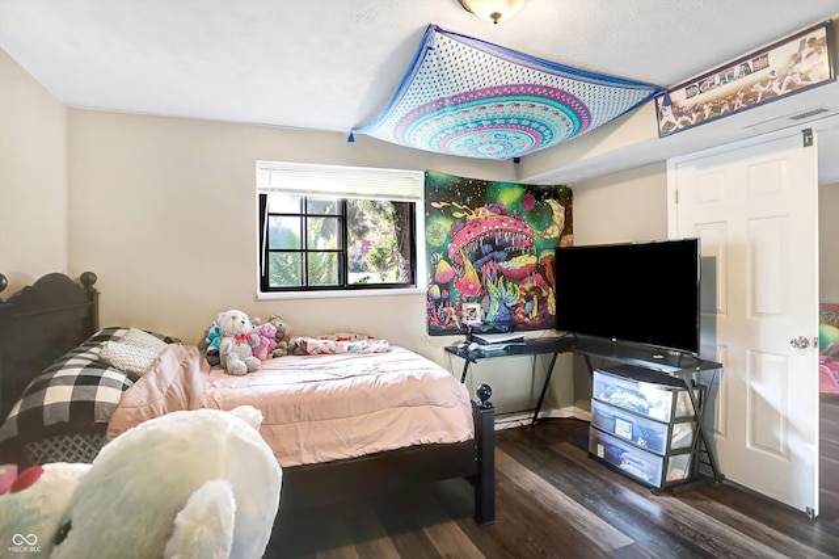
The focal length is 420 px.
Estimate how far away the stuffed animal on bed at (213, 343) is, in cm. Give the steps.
Endpoints: (214, 320), (214, 365)
True size ≈ 27.3 cm
Size in the image = 365 - 320 = 45 px
Depth = focal length * true size / size in the image = 420 * 27.3 / 45 = 254.8 cm
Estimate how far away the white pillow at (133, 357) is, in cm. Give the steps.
Endpoints: (99, 353), (159, 356)
True size ≈ 27.2 cm
Size in the image = sqrt((159 - 99)^2 + (356 - 353)^2) = 60 px
Depth = focal length * true size / size in the image = 420 * 27.2 / 60 = 190.4 cm
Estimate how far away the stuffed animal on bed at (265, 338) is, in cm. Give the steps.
Endpoints: (264, 322), (263, 360)
True size ≈ 24.4 cm
Size in the image = sqrt((264 - 263)^2 + (360 - 322)^2) = 38 px
Depth = focal length * true size / size in the image = 420 * 24.4 / 38 = 269.7 cm
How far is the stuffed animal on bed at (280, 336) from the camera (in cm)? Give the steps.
Endpoints: (277, 315), (281, 356)
True size ≈ 27.7 cm
Size in the image = sqrt((281 - 277)^2 + (356 - 315)^2) = 41 px
Depth = focal length * true size / size in the image = 420 * 27.7 / 41 = 283.8 cm
